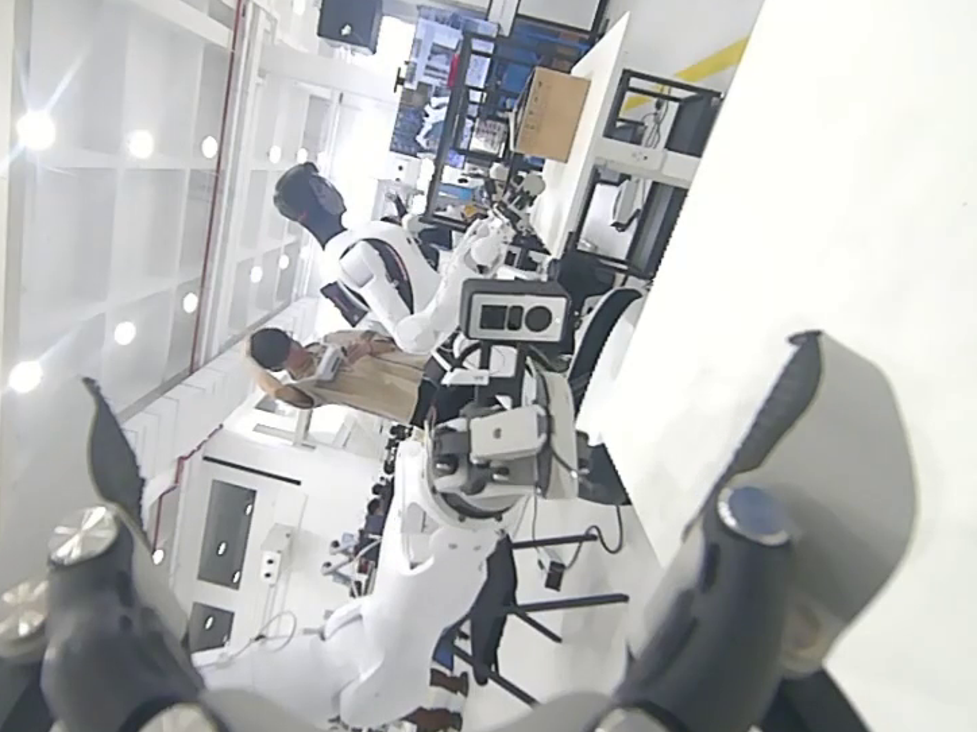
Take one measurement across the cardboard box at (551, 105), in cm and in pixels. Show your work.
Physical size ≈ 22.3 cm
Edges: (538, 155), (561, 73)
Apparent size = sqrt((561 - 538)^2 + (155 - 73)^2) = 85 px
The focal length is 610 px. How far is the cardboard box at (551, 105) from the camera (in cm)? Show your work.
Depth = focal length * physical size / apparent size = 610 * 22.3 / 85 = 160.0 cm
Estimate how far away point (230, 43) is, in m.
5.037
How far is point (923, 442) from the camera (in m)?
0.260
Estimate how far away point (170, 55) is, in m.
4.409
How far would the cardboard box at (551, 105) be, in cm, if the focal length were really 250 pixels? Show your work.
Depth = focal length * physical size / apparent size = 250 * 22.3 / 85 = 65.6 cm
